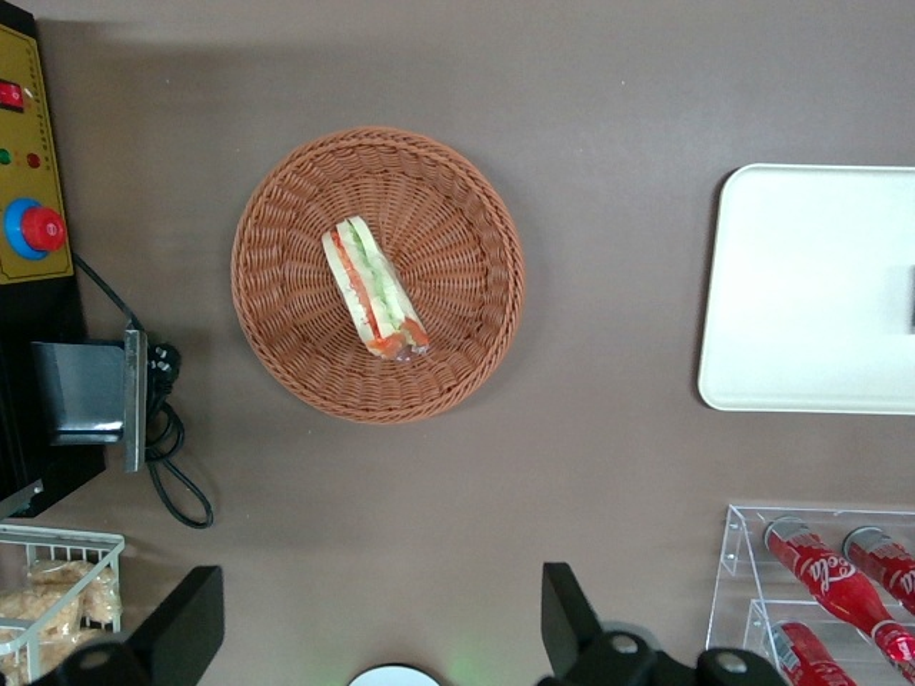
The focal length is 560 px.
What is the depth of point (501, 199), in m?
0.583
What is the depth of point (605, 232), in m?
0.589
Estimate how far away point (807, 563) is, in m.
0.589
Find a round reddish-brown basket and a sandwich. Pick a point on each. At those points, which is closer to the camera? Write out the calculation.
Round reddish-brown basket: at (436, 217), depth ~ 57.2 cm
Sandwich: at (389, 327), depth ~ 48.7 cm
Comparison: 48.7 < 57.2
Closer: sandwich
